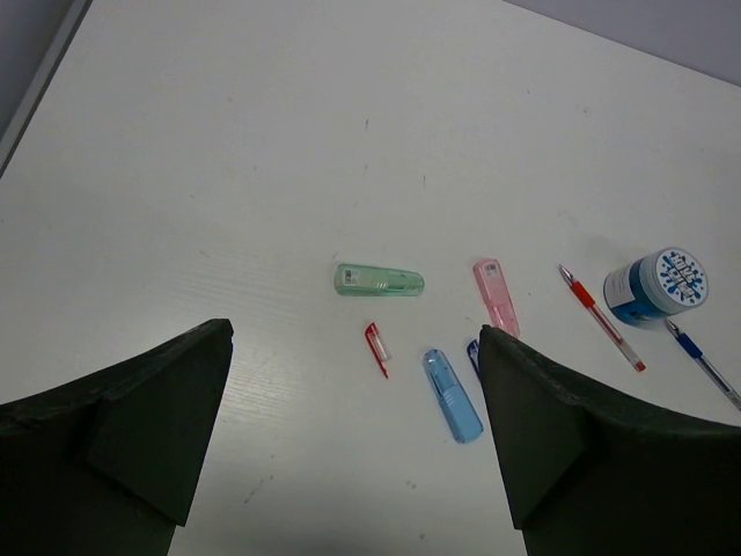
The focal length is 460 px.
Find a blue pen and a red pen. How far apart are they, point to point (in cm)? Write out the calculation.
Blue pen: at (680, 336), depth ≈ 49.2 cm
Red pen: at (574, 284), depth ≈ 47.9 cm
Gap across the image ≈ 13.5 cm
Depth gap = 49.2 - 47.9 = 1.3 cm
Straight-line distance = sqrt(gap across the image^2 + depth gap^2) = sqrt(13.5^2 + 1.3^2) = 13.6 cm
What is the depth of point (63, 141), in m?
0.399
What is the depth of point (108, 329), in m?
0.360
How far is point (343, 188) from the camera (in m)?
0.451
